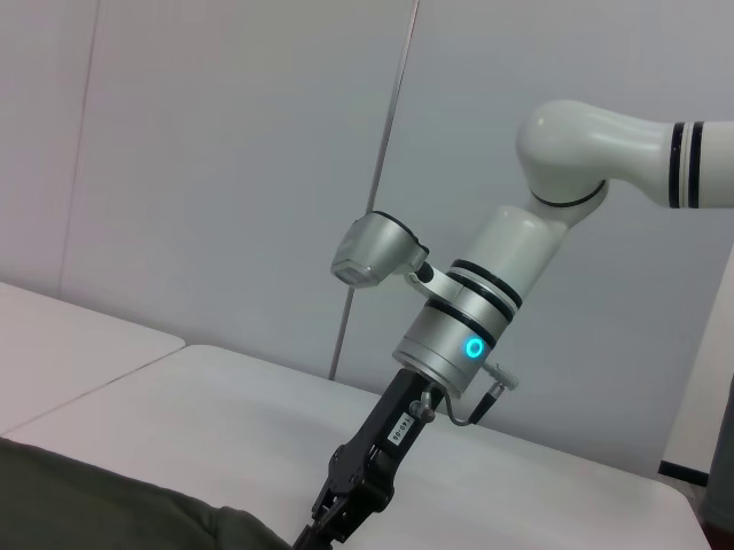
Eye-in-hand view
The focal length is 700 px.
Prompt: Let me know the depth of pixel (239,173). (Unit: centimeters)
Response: 80.2 cm

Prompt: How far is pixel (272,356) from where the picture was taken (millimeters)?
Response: 834 mm

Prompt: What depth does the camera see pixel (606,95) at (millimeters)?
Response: 715 mm

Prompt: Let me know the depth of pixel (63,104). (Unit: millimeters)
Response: 828 mm

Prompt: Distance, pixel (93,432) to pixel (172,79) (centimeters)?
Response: 41.5 cm

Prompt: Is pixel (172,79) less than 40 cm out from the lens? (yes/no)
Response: no

